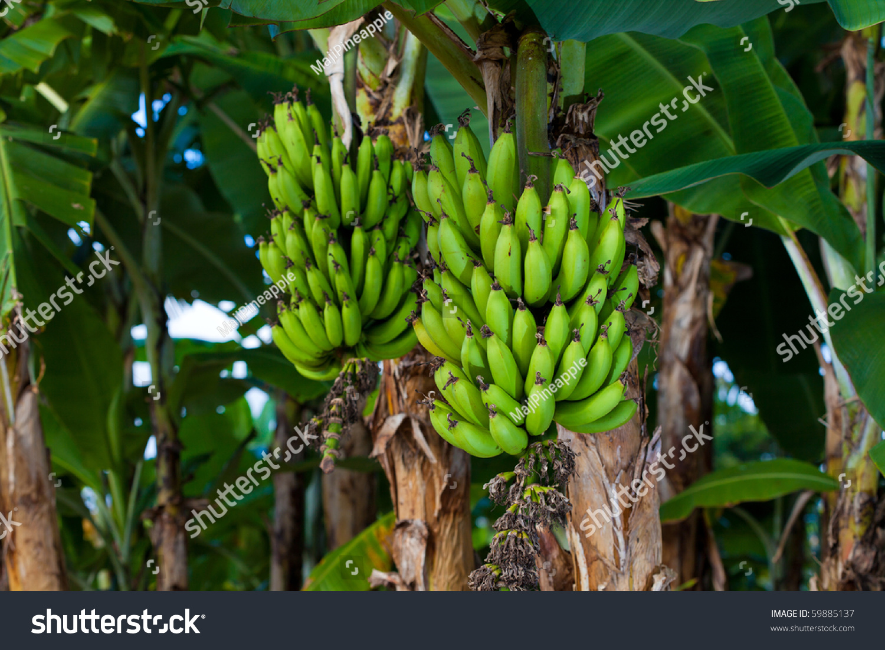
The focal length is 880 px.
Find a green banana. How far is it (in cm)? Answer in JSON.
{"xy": [509, 258], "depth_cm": 137.5}
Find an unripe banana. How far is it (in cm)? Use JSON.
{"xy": [556, 226], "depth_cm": 139.9}
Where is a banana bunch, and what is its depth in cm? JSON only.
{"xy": [518, 297], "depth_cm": 140.8}
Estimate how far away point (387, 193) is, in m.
1.893
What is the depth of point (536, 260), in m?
1.369
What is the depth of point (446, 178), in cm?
153.8
